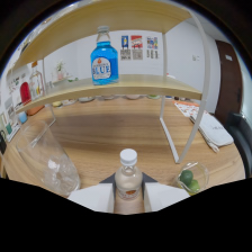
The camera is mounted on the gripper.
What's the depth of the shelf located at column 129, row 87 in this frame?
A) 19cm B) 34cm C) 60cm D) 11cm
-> D
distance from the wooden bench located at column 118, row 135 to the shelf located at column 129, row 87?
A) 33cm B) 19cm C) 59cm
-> B
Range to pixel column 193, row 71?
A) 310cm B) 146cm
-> B
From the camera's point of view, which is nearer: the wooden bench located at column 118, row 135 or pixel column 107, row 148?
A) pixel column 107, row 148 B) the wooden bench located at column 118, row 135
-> A
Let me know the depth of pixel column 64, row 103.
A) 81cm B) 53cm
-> B
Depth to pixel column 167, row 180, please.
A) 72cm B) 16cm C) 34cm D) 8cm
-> B
